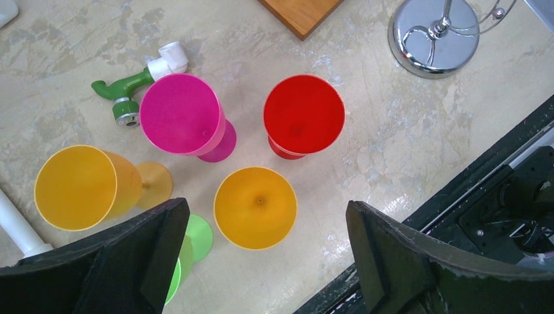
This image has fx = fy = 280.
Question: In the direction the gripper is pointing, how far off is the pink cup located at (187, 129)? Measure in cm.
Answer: 19.5

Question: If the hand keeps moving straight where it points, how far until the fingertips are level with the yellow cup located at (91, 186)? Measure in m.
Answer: 0.117

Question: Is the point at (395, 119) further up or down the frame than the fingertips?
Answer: up

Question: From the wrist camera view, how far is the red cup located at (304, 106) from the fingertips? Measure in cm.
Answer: 20.9

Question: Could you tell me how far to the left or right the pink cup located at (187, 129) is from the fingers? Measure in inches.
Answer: 4.5 left

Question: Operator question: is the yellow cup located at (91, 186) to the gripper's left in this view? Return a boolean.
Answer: true

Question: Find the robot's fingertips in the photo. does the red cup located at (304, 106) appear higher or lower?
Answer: higher

